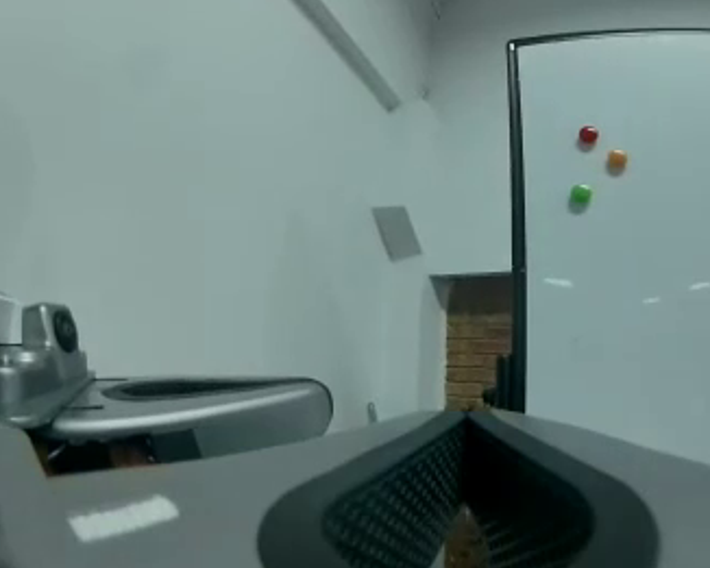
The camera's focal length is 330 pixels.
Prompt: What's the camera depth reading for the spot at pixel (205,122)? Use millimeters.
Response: Its depth is about 732 millimeters.

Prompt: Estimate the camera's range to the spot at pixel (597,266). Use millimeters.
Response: Around 336 millimeters.

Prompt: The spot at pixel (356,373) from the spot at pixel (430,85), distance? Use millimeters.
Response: approx 1340 millimeters

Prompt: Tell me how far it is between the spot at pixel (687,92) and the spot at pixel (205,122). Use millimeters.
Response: I'd say 958 millimeters.

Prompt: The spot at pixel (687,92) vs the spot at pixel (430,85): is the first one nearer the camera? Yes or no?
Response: yes

